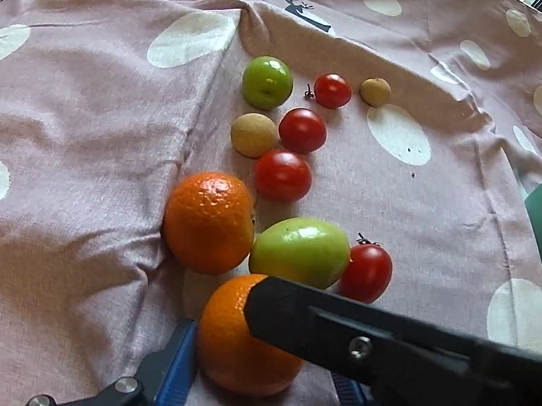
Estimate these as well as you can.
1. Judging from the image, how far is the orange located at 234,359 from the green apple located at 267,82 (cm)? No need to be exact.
16
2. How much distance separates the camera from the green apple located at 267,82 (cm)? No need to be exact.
17
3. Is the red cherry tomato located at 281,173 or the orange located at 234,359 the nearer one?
orange
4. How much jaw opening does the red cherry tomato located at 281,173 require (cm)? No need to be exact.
3
